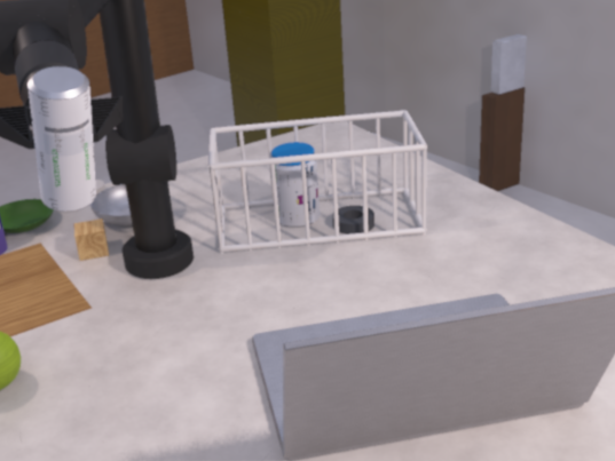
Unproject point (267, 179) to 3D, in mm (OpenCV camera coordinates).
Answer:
(-74, -95, 1538)

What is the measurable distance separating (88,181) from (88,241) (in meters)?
0.520

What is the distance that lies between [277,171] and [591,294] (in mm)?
645

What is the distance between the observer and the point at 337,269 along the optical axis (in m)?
1.231

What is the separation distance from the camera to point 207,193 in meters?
1.496

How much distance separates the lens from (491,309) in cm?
75.1

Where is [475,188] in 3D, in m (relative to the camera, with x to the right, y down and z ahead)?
(0.288, -0.073, 1.447)

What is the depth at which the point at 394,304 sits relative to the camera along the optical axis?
3.734ft

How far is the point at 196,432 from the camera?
0.930 meters

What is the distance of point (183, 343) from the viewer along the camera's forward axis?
42.70 inches

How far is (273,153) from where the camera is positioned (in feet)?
4.327

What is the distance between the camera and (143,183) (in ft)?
3.886

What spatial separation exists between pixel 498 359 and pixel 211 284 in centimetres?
51.8

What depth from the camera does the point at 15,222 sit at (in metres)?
1.431

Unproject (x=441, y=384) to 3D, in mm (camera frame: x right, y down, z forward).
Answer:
(131, 151, 827)
